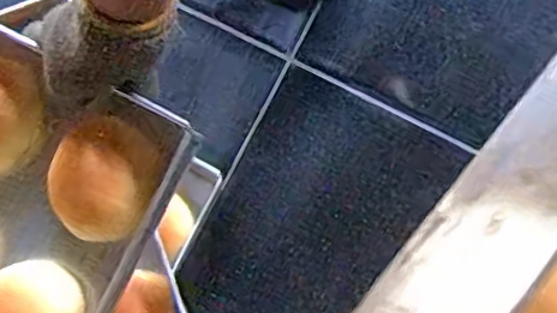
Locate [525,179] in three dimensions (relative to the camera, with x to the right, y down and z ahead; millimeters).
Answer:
(83, 7, 239)

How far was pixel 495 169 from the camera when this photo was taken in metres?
0.256

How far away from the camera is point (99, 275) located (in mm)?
615

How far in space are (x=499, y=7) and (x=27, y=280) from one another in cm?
66.1

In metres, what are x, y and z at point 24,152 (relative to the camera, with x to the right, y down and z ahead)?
(-0.223, -0.004, 0.610)

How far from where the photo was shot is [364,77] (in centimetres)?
89.0

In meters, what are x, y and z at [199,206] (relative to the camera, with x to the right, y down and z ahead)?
(-0.087, 0.054, 0.774)

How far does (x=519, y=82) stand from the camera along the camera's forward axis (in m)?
0.887

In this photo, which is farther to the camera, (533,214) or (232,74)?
(232,74)

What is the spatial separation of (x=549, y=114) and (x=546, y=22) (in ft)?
2.332

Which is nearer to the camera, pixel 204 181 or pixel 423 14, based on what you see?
pixel 204 181

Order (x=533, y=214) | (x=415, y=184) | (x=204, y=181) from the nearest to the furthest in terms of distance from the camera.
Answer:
(x=533, y=214), (x=204, y=181), (x=415, y=184)

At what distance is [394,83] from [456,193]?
2.128ft

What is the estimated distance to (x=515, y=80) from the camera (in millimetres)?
888

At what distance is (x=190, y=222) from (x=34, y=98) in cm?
23.9

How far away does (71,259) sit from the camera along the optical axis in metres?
0.615

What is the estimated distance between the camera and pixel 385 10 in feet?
2.942

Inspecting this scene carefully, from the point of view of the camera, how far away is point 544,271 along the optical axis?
205 mm

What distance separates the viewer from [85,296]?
0.604m

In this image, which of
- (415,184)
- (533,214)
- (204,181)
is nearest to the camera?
(533,214)

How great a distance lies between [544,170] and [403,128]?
0.673 metres

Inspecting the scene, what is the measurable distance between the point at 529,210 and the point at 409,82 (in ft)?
2.245
